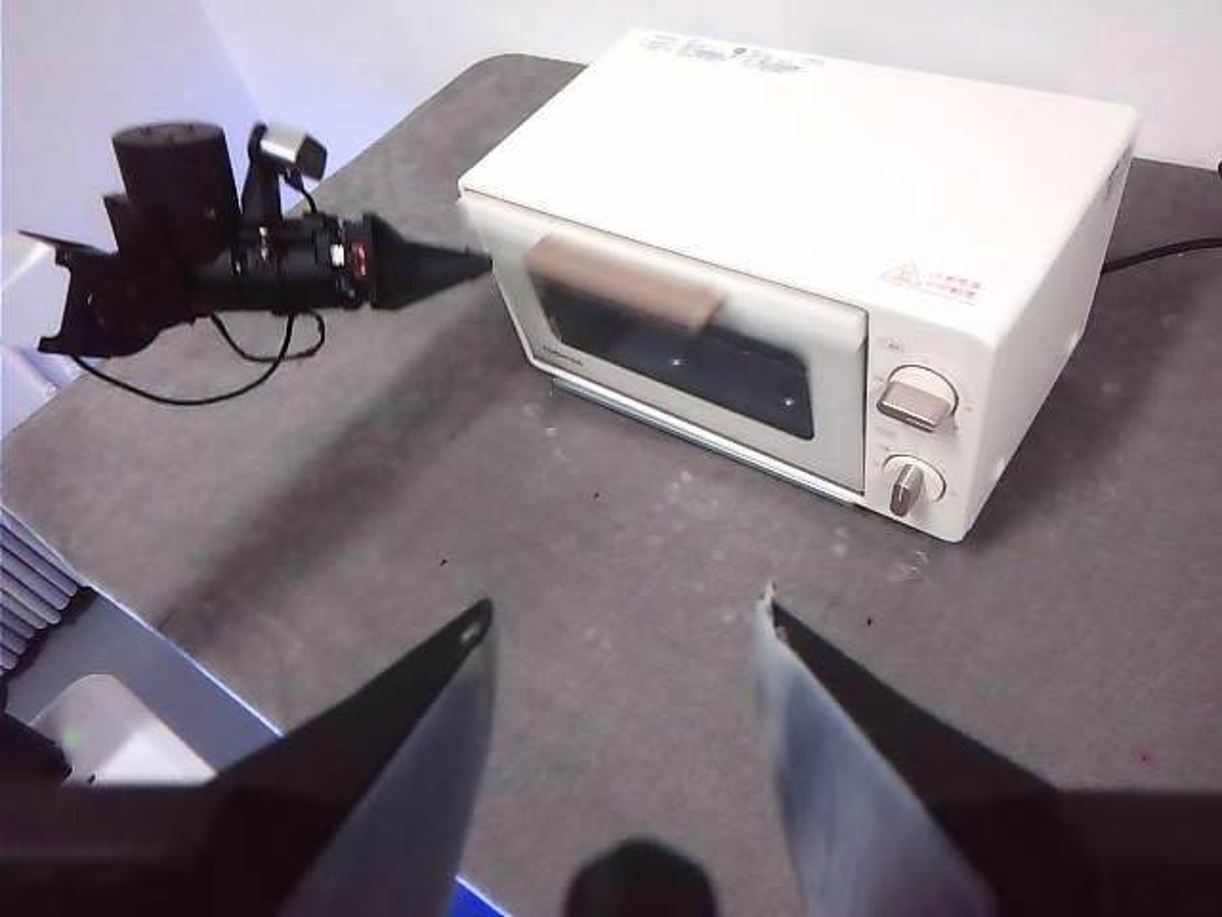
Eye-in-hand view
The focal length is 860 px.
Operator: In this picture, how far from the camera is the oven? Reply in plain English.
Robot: The camera is separated from the oven by 48.9 centimetres.
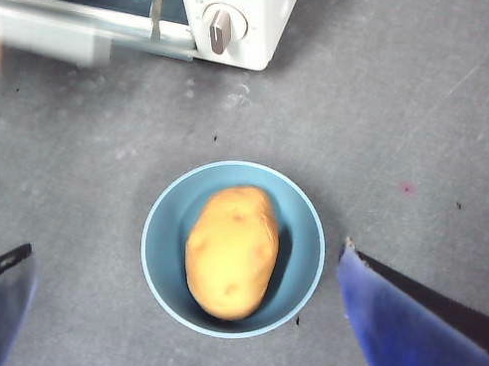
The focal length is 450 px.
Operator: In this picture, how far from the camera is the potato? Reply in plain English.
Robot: The camera is separated from the potato by 29.0 centimetres.
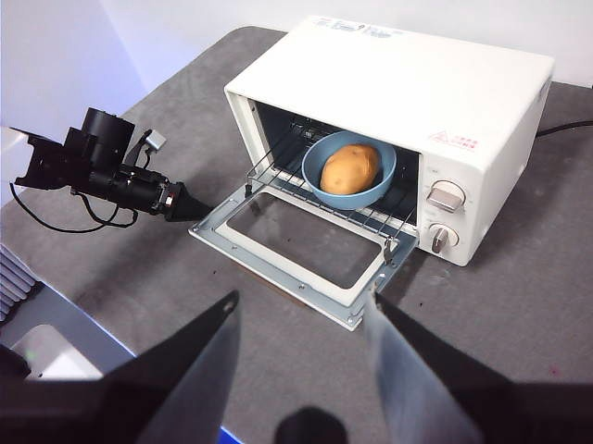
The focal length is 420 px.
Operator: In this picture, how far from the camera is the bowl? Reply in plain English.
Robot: The camera is separated from the bowl by 55.8 centimetres.
